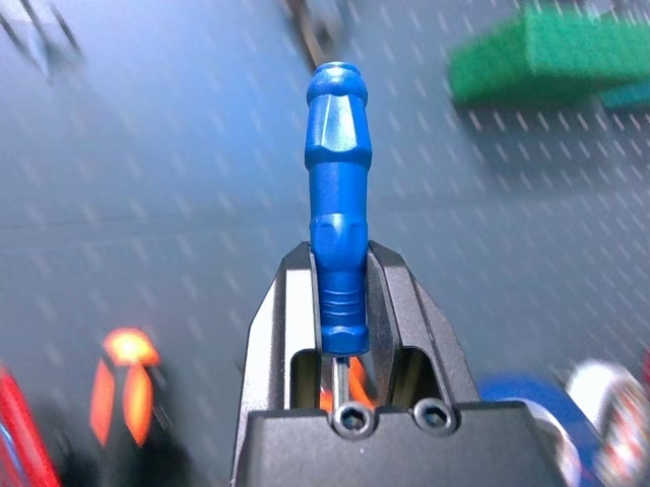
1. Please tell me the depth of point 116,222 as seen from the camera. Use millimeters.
207 mm
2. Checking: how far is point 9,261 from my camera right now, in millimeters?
193 mm
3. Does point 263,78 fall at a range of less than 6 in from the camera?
No
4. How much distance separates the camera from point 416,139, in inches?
10.4 in
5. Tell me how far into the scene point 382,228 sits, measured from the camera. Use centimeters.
25.9 cm
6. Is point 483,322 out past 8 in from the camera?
Yes
